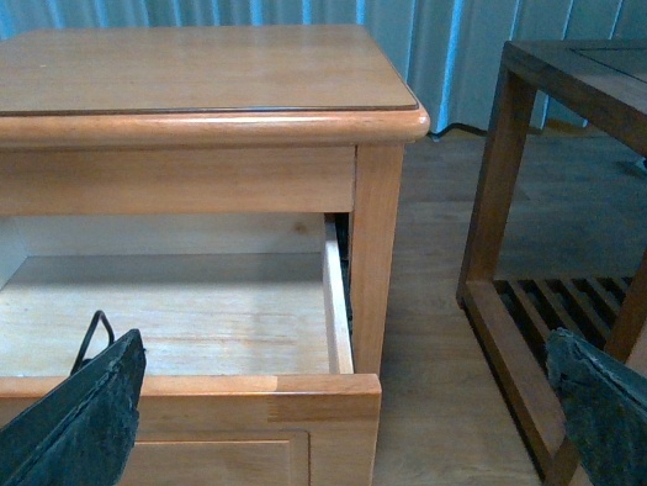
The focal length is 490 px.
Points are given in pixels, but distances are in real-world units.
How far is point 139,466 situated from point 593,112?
1.702 ft

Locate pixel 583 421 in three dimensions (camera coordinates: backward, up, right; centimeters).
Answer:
(-9.3, -3.3, 4.8)

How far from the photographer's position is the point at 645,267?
0.441m

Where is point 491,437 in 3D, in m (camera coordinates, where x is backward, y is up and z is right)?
(-0.706, -0.273, 0.235)

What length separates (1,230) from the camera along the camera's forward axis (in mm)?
491

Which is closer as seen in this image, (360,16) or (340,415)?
(340,415)

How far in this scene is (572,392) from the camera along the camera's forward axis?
0.096 m

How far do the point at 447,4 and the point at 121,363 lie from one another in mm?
1521

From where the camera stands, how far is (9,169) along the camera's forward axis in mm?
374

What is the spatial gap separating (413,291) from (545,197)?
0.603 m

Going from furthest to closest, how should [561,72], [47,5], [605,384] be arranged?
[47,5]
[561,72]
[605,384]

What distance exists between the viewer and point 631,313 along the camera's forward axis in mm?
461

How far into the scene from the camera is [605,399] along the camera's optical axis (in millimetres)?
87

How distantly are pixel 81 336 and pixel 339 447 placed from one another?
0.280 m

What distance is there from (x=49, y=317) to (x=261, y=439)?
0.964ft

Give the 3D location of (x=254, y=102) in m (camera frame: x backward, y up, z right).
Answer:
(-0.372, 0.108, -0.053)

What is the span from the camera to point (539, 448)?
646 millimetres

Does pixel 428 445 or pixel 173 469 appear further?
pixel 428 445

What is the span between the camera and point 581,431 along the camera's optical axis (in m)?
0.093

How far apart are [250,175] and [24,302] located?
280mm

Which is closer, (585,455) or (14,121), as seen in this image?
(585,455)

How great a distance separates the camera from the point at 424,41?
4.701 ft

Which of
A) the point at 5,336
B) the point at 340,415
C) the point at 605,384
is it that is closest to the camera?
the point at 605,384
